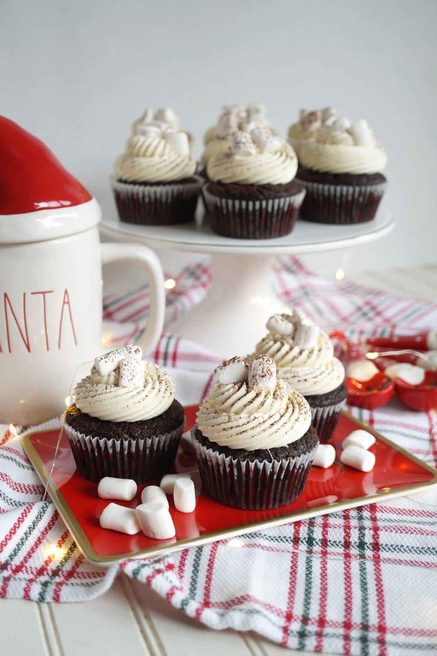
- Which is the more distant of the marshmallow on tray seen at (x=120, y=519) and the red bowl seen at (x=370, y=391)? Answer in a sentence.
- My answer is the red bowl.
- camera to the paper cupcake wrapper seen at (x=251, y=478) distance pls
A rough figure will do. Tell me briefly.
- Roughly 21 inches.
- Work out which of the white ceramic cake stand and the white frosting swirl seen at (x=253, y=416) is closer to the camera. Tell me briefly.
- Looks like the white frosting swirl.
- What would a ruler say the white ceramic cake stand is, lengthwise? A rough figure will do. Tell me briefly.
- Roughly 9 inches at its longest.
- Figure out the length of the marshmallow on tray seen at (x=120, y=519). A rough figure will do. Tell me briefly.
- 1 inch.
